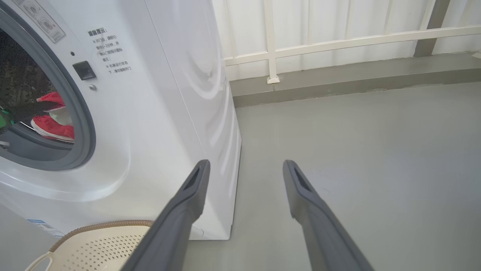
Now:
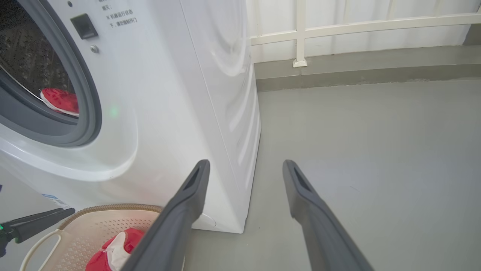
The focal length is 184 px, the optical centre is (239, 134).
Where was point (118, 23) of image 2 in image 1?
[115, 70]
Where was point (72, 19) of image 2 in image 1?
[74, 65]
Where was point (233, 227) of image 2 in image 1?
[219, 235]
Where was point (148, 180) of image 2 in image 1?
[138, 196]
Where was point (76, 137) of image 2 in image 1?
[70, 160]
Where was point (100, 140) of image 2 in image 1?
[93, 161]
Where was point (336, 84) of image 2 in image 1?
[307, 97]
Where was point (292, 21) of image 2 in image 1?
[264, 43]
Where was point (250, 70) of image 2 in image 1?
[227, 88]
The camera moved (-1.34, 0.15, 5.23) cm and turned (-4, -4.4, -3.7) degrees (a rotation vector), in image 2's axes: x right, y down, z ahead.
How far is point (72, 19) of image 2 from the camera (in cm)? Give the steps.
Match in image 1: (74, 65)
Lens distortion: too large to triangulate
Estimated depth ≈ 17.0 cm
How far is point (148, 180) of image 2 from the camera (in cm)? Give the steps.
Match in image 1: (138, 196)
Lens distortion: small
Corrected for the turn = (138, 196) rotated by (4, 4.4, 3.7) degrees = (154, 174)
Disparity in x = 154 - 148 = 6 px, too small to triangulate
Estimated depth ≈ 31.0 cm
